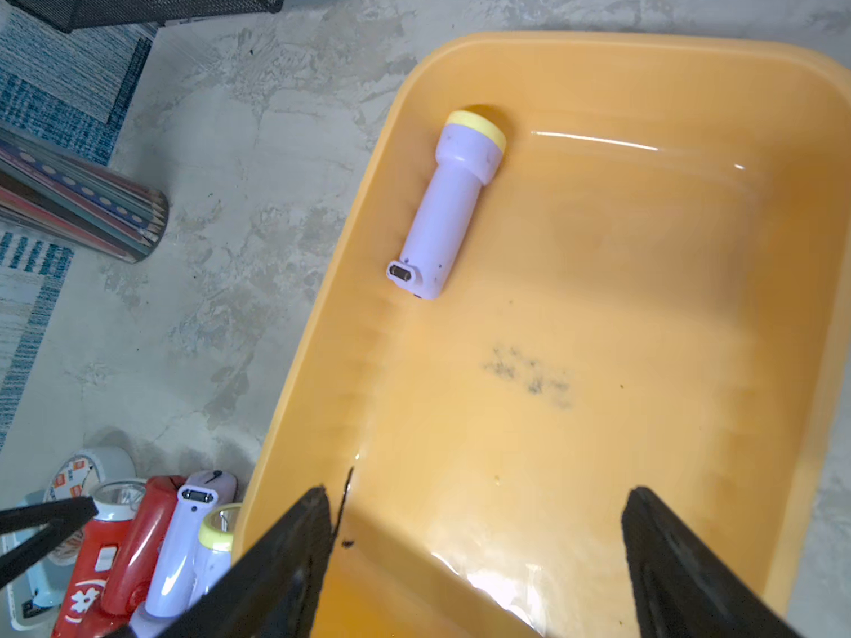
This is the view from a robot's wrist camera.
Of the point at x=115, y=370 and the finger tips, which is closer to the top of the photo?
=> the point at x=115, y=370
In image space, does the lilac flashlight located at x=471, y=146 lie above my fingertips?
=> yes
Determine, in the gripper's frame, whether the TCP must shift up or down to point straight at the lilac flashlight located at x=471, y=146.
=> up
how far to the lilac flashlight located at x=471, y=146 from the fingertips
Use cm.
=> 22
